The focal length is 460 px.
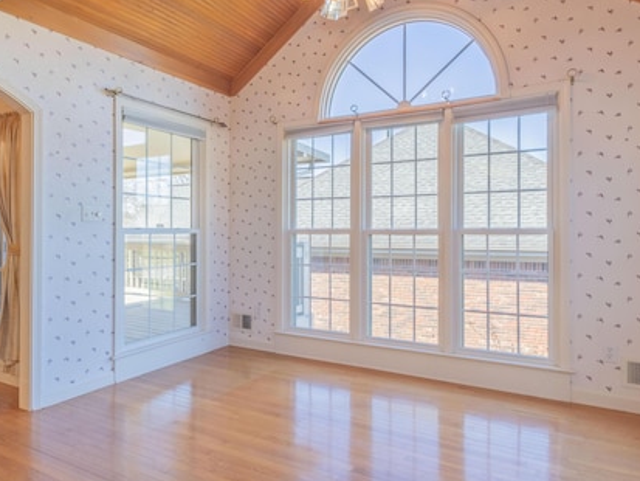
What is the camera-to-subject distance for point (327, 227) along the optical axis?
465 centimetres

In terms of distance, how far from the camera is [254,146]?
4956mm

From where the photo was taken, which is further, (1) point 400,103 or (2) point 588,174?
(1) point 400,103

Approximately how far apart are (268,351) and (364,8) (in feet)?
11.6

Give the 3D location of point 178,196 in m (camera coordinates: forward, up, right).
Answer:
(4.65, 0.46, -1.45)

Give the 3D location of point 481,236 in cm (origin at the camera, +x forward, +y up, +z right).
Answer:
(396, 4, 135)

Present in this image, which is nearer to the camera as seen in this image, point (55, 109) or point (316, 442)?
point (316, 442)

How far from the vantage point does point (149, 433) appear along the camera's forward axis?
2937 millimetres

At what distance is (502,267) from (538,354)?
73 cm

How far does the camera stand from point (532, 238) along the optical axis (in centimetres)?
378

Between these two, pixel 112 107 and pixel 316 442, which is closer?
pixel 316 442

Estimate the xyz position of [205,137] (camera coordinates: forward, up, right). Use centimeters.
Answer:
(478, 109, -121)

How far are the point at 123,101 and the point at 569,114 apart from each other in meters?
3.60

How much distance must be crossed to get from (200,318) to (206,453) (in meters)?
2.28

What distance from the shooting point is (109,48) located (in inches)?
150

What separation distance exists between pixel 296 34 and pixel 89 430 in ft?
13.0

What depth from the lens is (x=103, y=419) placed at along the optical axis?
124 inches

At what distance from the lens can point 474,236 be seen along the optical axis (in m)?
3.98

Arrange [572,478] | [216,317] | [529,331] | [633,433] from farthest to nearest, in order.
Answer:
1. [216,317]
2. [529,331]
3. [633,433]
4. [572,478]

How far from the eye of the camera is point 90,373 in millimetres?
3721

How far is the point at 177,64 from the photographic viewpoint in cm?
441

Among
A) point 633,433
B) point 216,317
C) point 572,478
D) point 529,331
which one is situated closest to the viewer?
point 572,478

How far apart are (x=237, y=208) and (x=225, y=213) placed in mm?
148
